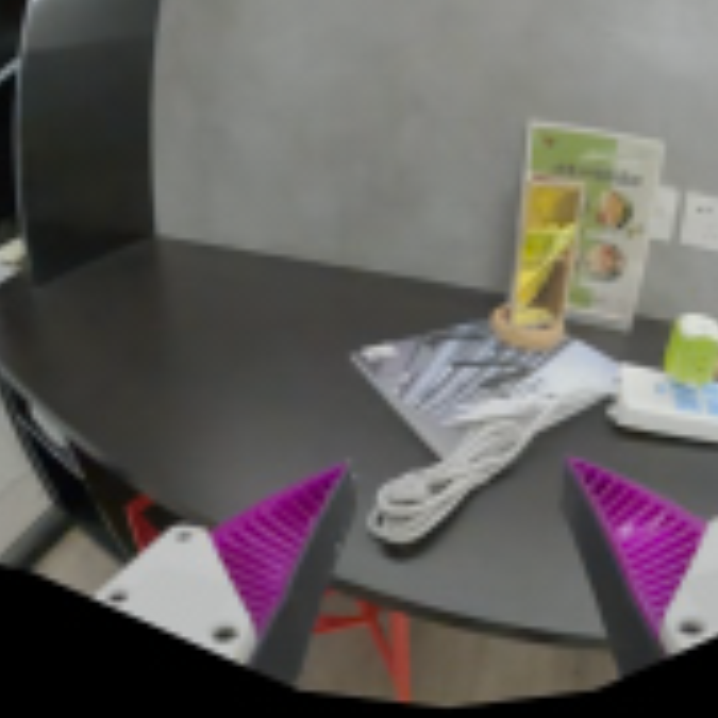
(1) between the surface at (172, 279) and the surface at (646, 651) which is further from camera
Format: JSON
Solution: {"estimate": "surface at (172, 279)"}
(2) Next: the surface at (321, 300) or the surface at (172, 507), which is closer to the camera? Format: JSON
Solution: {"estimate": "surface at (172, 507)"}
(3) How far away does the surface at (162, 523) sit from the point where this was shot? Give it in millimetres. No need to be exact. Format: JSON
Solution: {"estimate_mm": 1227}
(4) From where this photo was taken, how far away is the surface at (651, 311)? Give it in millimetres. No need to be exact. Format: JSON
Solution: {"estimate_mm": 686}
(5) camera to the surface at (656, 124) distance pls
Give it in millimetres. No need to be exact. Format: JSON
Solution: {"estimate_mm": 546}
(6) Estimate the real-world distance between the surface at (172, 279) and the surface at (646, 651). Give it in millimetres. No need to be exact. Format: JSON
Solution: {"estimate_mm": 914}
